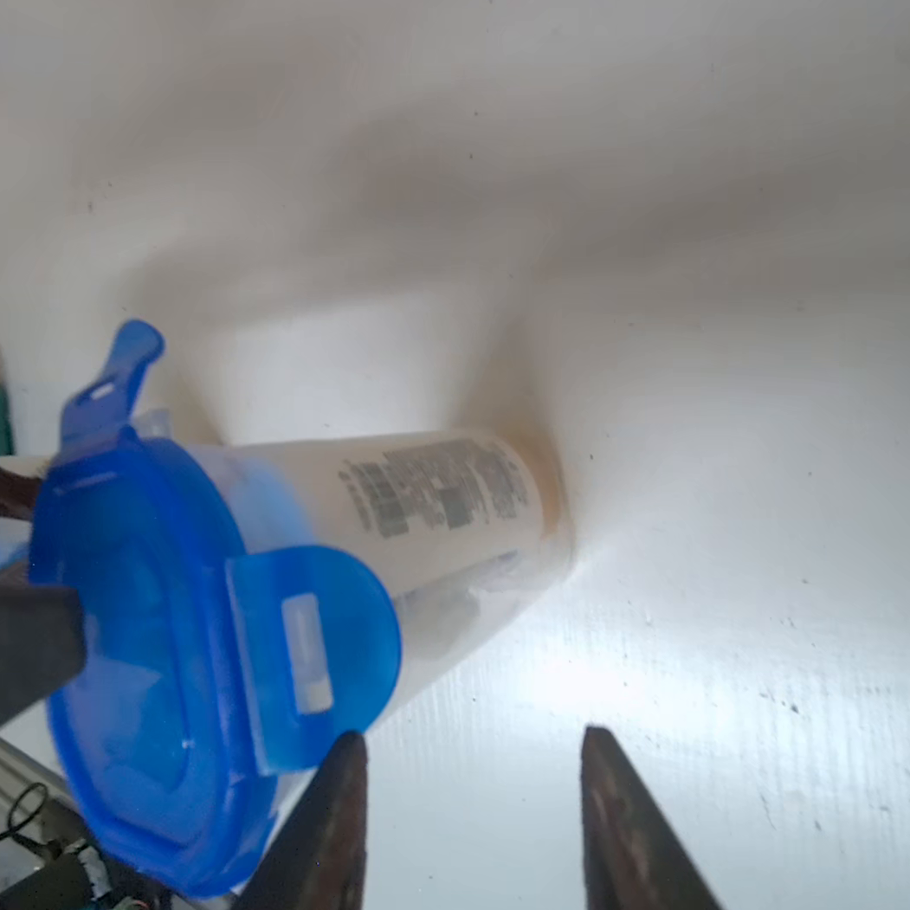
Question: does the tool need to go right to center on the blue lid located at (240, 651)
(yes/no)
Answer: No.

Question: Estimate the distance from the camera to the blue lid located at (240, 651).
Answer: 108 millimetres.

